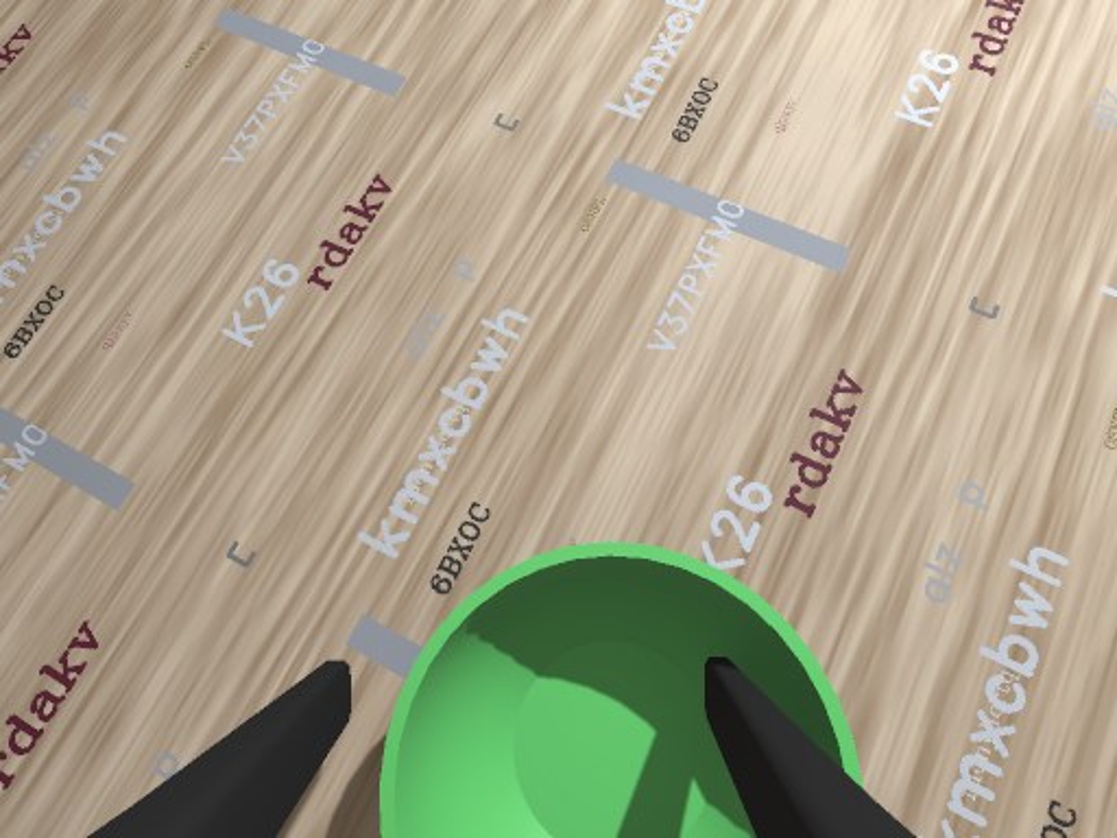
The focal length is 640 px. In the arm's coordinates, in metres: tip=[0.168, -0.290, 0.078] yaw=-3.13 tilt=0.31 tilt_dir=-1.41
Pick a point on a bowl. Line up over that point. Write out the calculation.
Bowl: pixel (592, 701)
Spot straight below the gripper: (533, 680)
Offset right in the image ≈ 0.015 m
Offset up in the image ≈ -0.005 m
Image right, in the arm's axes = (cos(yaw), sin(yaw)) = (cos(-3.13), sin(-3.13)) = (-1.000, -0.012)
Image up, in the arm's axes = (-sin(yaw), cos(yaw)) = (0.012, -1.000)
Move = offset right × image right + offset up × image up = 0.015 × (-1.000, -0.012) + (-0.005) × (0.012, -1.000) = (-0.015, 0.005) m
Goal = tip + move = (0.168, -0.290) + (-0.015, 0.005) = (0.153, -0.285) m
Length of the move = √((-0.015)² + 0.005²) = 0.016 m
Lined up before moving (within 0.02 m)? 0.016 < 0.02, so yes
